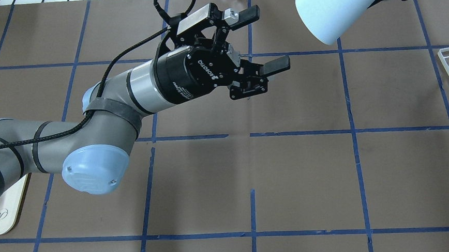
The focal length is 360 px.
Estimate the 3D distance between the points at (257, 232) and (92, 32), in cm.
74.2
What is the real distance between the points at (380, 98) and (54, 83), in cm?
86.7
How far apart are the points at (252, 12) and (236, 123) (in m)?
0.49
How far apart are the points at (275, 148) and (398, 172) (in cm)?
28.5
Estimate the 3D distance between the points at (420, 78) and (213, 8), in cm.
69.2
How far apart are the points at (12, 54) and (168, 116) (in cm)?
52.3
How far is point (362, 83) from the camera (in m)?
0.93
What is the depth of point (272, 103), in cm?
91.6
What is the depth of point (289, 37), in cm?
99.7
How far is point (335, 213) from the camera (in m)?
0.80
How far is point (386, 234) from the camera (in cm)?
77.1
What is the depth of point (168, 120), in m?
0.91
